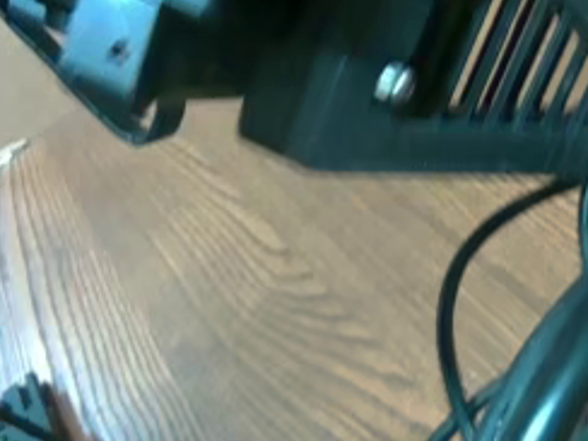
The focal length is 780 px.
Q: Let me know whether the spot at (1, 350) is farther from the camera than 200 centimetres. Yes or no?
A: no
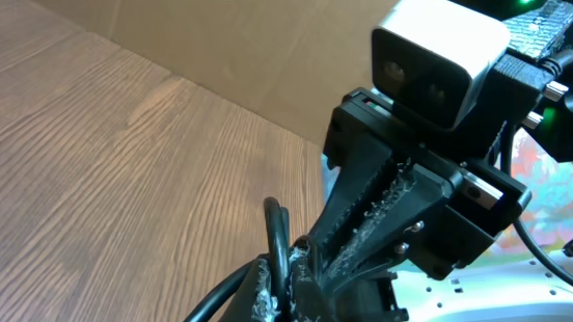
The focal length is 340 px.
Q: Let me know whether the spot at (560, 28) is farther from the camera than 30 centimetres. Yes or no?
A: no
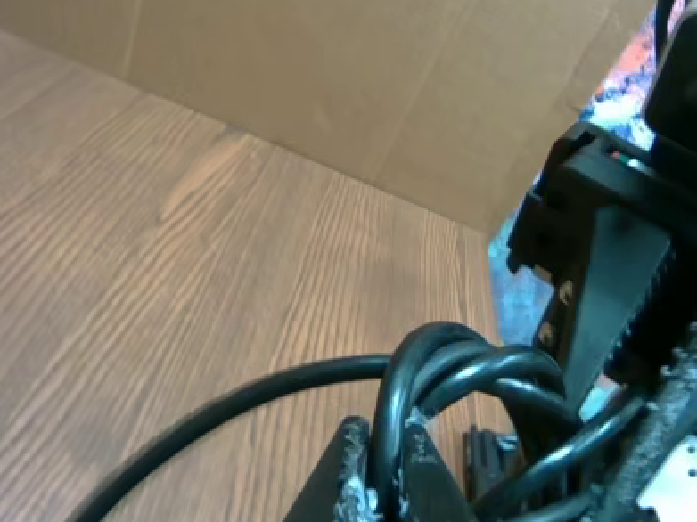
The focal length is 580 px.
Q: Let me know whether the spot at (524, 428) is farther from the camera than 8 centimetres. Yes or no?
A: yes
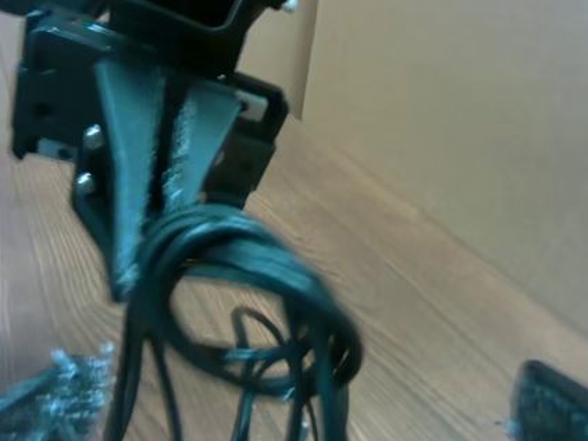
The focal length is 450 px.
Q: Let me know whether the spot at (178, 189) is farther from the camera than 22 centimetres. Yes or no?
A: no
